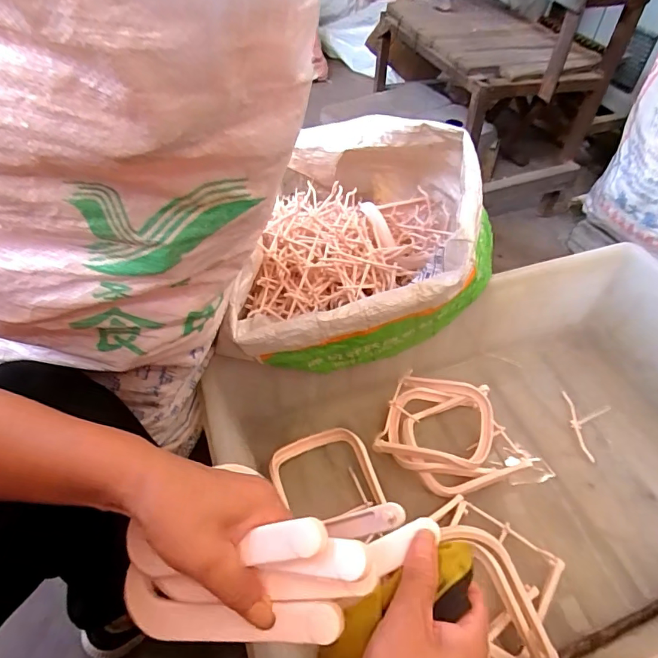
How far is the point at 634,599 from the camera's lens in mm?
690

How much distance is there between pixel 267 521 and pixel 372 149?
0.767 meters

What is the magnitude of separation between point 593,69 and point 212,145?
3.638ft

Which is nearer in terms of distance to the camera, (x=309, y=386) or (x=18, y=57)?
(x=18, y=57)

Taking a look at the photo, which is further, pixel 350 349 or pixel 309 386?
pixel 309 386

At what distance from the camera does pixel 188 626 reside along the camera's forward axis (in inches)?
11.85

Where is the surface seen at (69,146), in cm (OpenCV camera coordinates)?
(-11.6, -8.2, 19.9)

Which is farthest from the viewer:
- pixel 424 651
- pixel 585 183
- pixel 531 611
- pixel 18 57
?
pixel 585 183

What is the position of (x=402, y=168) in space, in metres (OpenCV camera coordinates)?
(0.166, -0.363, 1.006)

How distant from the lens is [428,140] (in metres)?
0.776

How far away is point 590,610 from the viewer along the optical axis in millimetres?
694

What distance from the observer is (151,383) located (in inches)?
18.92

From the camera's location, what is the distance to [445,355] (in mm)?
909

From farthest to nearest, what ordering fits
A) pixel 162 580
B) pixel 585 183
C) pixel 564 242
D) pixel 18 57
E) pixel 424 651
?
pixel 585 183
pixel 564 242
pixel 162 580
pixel 424 651
pixel 18 57

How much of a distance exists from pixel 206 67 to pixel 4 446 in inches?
10.50

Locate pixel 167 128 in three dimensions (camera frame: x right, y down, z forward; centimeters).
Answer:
(-7.3, -9.0, 20.0)

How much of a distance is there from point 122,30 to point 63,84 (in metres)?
0.038

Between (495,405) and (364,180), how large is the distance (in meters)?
0.628

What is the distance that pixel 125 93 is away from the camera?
183 mm

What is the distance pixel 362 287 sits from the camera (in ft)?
2.489

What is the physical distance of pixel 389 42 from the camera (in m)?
1.288

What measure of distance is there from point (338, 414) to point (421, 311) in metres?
0.345

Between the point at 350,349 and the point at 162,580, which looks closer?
the point at 162,580
